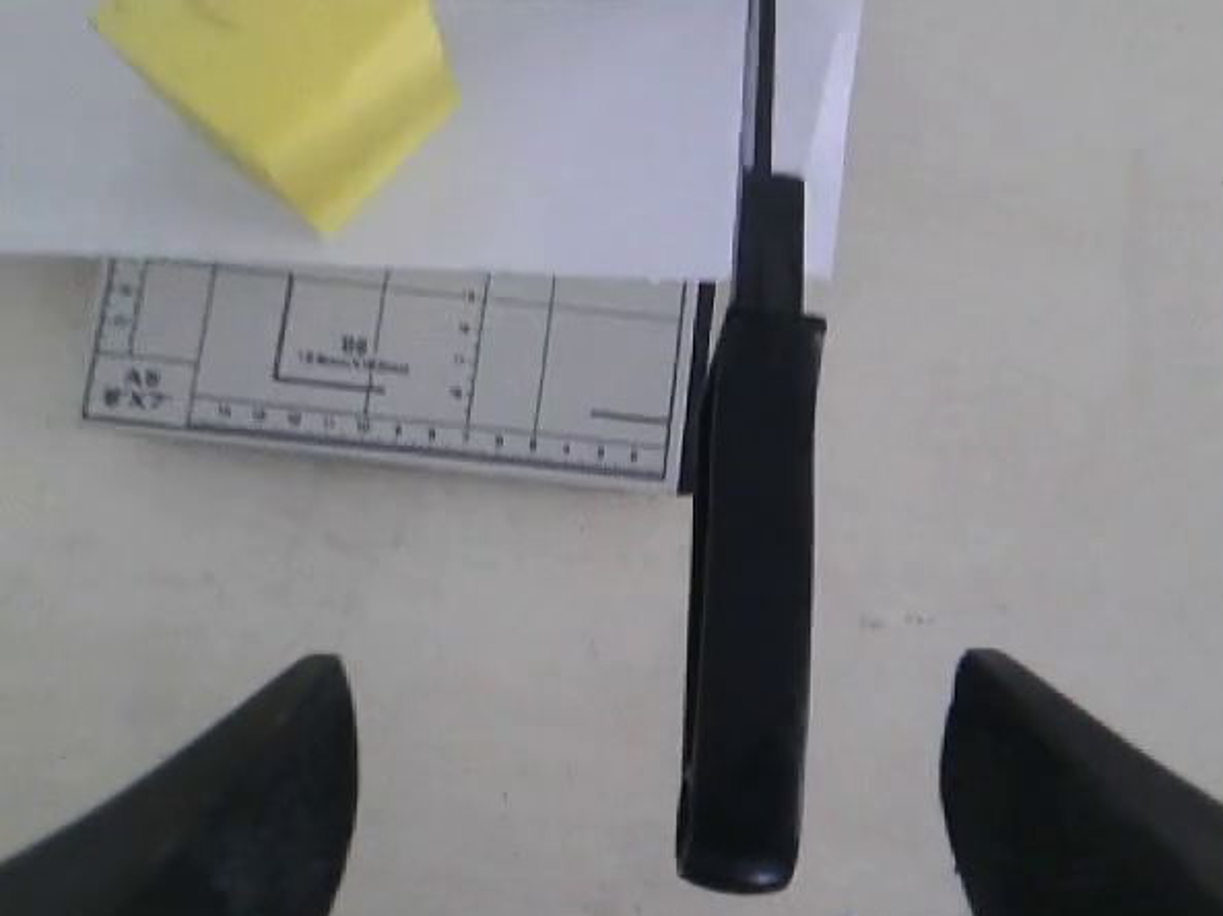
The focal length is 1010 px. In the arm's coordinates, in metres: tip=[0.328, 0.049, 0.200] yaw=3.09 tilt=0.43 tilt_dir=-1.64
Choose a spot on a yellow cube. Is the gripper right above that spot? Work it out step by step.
Yellow cube: at (318, 91)
Going straight down, the gripper lands at: (639, 598)
Gap right in the picture ≈ -0.082 m
Gap up in the picture ≈ 0.128 m
Picture right, in the arm's axes = (cos(yaw), sin(yaw)) = (cos(3.09), sin(3.09)) = (-0.999, 0.052)
Picture up, in the arm's axes = (-sin(yaw), cos(yaw)) = (-0.052, -0.999)
Move = gap right × picture right + gap up × picture up = -0.082 × (-0.999, 0.052) + 0.128 × (-0.052, -0.999) = (0.075, -0.132) m
New position = tip + move = (0.328, 0.049) + (0.075, -0.132) = (0.403, -0.083) m
Length of the move = √(0.075² + (-0.132)²) = 0.152 m
Lined up (within 0.02 m)? 0.152 ≥ 0.02, so no
